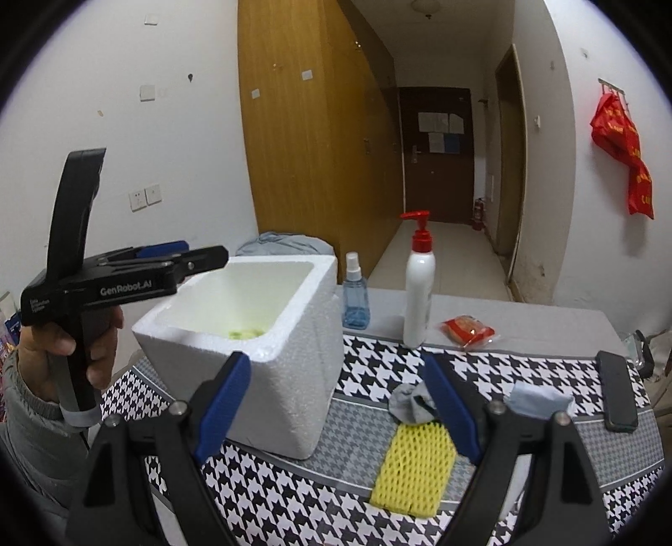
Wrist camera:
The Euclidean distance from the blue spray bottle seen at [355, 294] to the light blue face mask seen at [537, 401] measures 12.1 inches.
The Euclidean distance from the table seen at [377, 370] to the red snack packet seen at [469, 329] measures 6.2 inches.
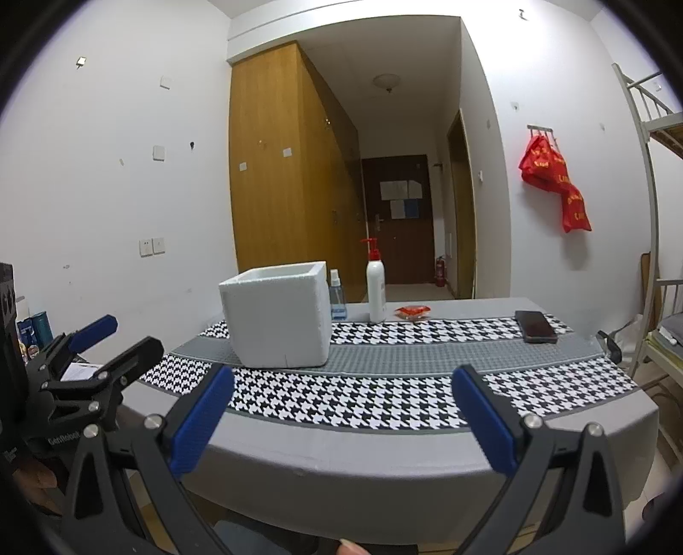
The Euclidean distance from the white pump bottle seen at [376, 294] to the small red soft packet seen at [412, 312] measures 3.9 inches.
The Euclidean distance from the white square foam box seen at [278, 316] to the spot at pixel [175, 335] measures 46.6 inches.
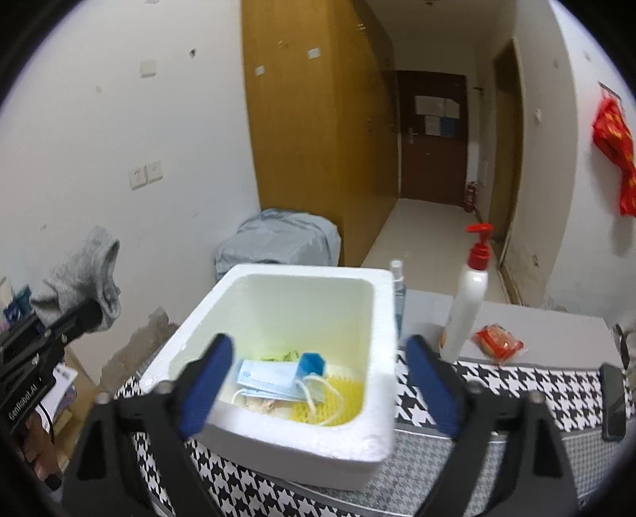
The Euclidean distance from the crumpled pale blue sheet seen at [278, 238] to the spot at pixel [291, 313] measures 41.3 inches.
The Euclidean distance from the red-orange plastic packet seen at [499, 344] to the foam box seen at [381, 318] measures 10.2 inches.
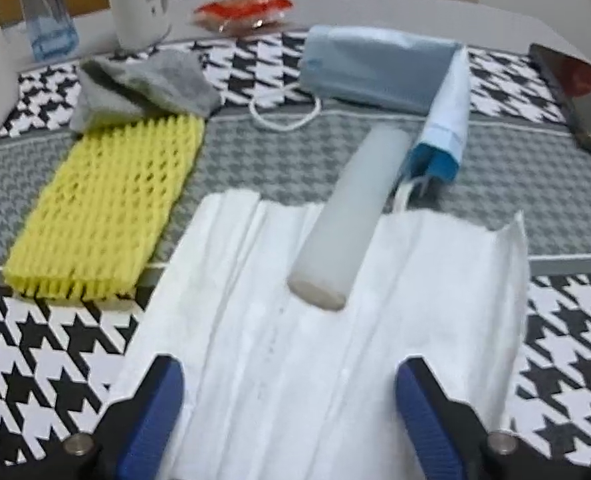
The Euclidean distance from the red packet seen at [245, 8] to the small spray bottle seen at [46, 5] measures 7.5 inches.
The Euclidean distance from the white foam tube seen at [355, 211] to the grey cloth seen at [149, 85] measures 5.0 inches.
